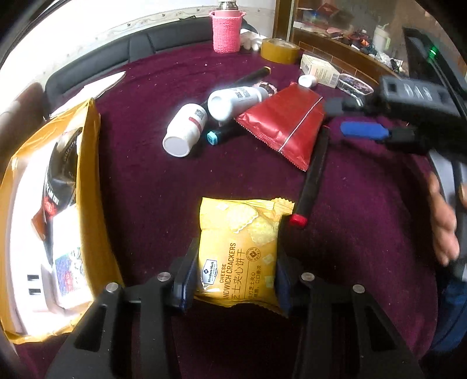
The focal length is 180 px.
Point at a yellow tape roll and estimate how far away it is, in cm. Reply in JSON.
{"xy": [276, 50], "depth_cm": 32.9}
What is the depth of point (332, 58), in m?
0.724
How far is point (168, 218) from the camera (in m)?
0.136
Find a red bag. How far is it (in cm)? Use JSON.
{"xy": [287, 120], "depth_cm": 15.5}
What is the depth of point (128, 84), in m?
0.286
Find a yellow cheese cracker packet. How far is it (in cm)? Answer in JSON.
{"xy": [237, 254], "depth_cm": 9.7}
